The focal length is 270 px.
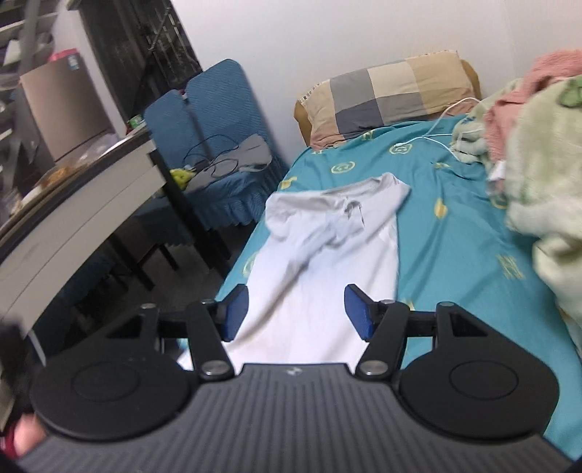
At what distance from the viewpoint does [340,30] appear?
976 millimetres

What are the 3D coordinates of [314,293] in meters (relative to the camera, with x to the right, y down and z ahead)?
(0.028, 0.104, 0.411)

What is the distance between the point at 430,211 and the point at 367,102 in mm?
622

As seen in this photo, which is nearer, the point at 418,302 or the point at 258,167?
the point at 418,302

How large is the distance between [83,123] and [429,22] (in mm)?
2207

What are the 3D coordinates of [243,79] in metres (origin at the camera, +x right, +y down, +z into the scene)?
(-0.277, -0.766, 1.238)

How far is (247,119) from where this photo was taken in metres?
1.331

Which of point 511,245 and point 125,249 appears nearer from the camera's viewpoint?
point 511,245

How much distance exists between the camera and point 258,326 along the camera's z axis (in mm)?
410

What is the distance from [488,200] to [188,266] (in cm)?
153.6

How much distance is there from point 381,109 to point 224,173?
2.341 feet

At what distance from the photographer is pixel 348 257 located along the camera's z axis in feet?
1.436

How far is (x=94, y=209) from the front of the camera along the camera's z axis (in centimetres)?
58.8

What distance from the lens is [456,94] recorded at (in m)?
0.788

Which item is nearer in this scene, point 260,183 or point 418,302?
point 418,302

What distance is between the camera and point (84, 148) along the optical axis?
1410mm

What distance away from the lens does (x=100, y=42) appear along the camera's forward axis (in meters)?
1.294

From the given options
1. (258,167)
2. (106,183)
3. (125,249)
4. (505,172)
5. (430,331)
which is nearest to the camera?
(430,331)

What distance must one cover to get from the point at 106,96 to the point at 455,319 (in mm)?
2390

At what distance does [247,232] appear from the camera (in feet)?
5.138

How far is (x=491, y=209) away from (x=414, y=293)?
277 millimetres

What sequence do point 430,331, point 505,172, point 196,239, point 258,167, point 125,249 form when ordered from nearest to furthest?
point 430,331 < point 505,172 < point 196,239 < point 258,167 < point 125,249

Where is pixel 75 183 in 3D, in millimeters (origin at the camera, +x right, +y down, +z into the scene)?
(-574, -110, 519)
